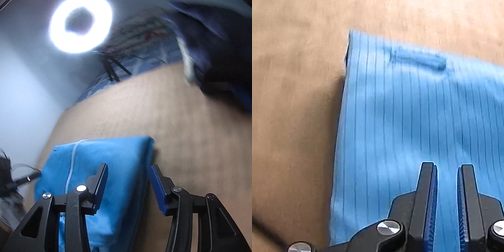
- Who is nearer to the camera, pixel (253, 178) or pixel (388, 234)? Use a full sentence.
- Comparing pixel (253, 178) and pixel (388, 234), the smaller distance from the camera belongs to pixel (388, 234).
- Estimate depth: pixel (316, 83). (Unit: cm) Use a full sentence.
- From where the picture was taken, pixel (316, 83) is about 20.9 centimetres away.
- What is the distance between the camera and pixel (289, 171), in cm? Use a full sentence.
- The camera sees pixel (289, 171) at a depth of 17.5 centimetres.
